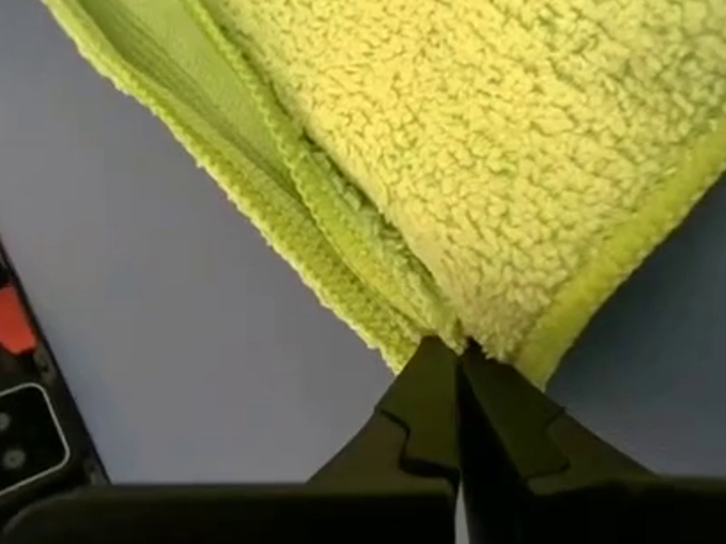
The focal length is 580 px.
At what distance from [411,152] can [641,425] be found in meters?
0.060

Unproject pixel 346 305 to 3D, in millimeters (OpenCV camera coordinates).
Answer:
(-3, 7, 118)

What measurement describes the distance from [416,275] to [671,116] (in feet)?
0.173

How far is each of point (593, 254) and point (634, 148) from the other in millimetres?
17

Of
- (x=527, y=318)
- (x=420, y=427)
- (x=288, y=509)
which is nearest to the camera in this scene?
(x=288, y=509)

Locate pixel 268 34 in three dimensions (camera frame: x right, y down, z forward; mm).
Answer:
(-19, -48, 118)

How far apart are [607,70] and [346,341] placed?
3.04 inches

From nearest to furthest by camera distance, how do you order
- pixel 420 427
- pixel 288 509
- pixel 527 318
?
1. pixel 288 509
2. pixel 420 427
3. pixel 527 318

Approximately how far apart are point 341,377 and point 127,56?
0.298 feet

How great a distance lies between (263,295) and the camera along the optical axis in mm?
144

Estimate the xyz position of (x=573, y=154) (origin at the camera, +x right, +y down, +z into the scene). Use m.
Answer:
(0.032, -0.018, 0.086)

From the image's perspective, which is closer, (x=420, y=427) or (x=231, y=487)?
(x=231, y=487)

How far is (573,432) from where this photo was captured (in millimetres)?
68

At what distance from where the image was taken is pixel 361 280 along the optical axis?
11.9cm

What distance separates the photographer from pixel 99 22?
13.8cm

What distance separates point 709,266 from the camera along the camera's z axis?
79 mm

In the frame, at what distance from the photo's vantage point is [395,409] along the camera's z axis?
0.074 metres

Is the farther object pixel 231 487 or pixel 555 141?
pixel 555 141

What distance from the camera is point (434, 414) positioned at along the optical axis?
73mm

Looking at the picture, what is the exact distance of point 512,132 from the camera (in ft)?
0.296

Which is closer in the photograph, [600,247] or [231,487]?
[231,487]

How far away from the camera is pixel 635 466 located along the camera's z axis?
59 millimetres
